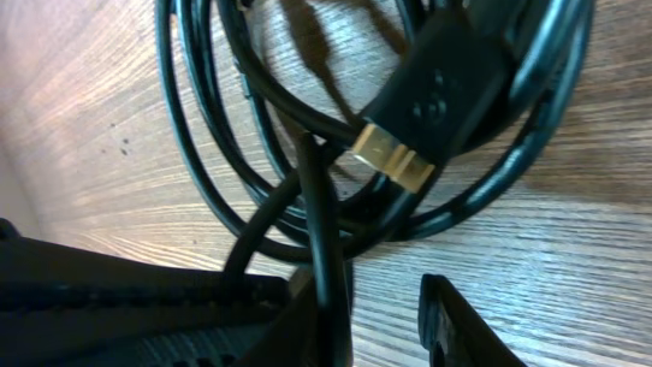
- To aim the TCP right at the gold-tipped plug @ 391,158, is that up or down in the image?
[A] down
[B] up
- [B]
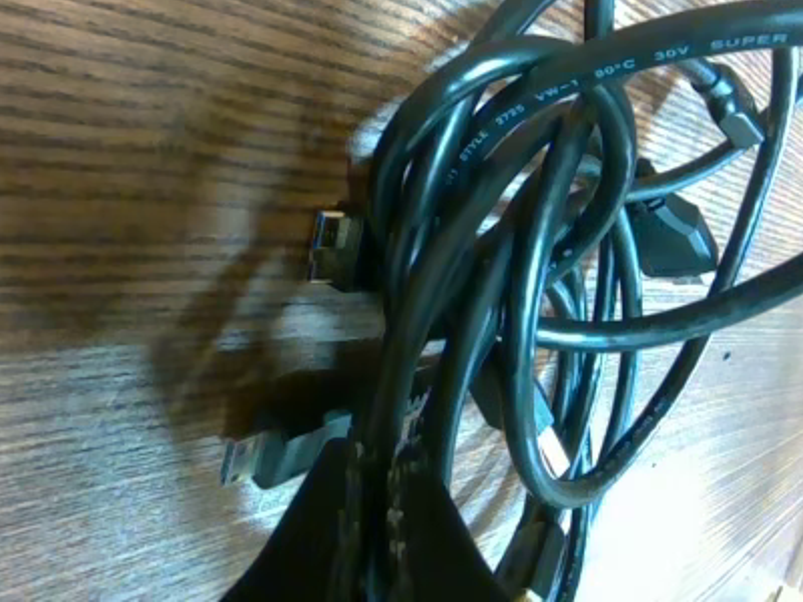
- To aim the TCP right at the small plug @ 731,107, is that up or down in the image?
[A] up
[B] down
- [A]
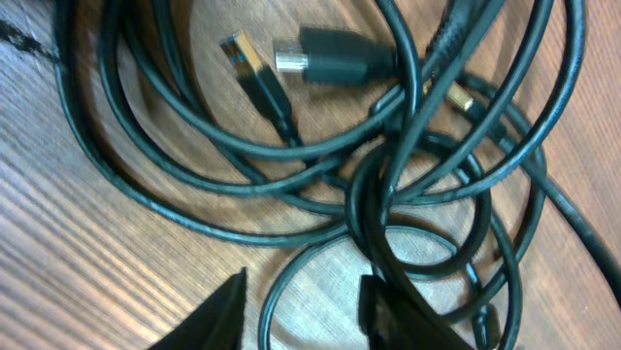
- To aim the TCP right at the black plug @ 337,57, is that up or down in the image?
[A] up
[B] down
- [A]
